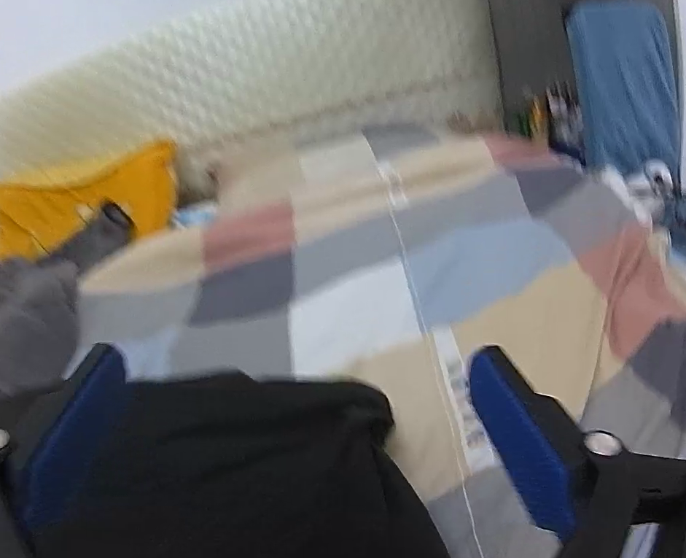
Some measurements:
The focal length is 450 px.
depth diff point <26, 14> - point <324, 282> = 22.8 cm
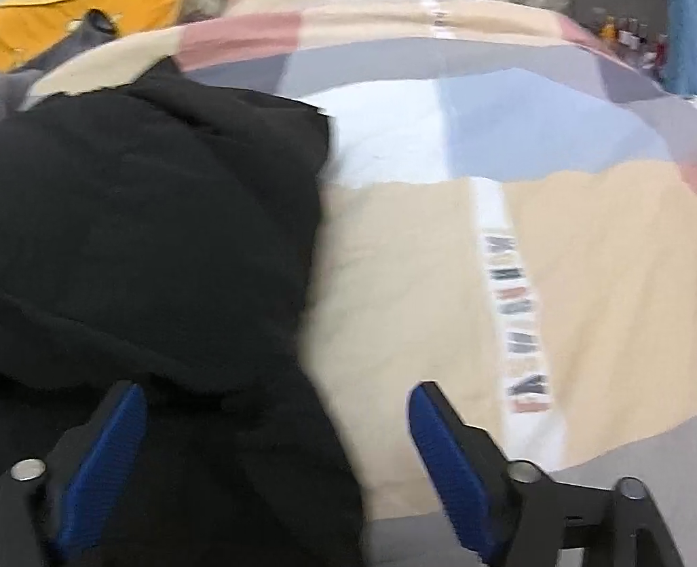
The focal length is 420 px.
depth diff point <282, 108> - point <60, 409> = 13.9 cm
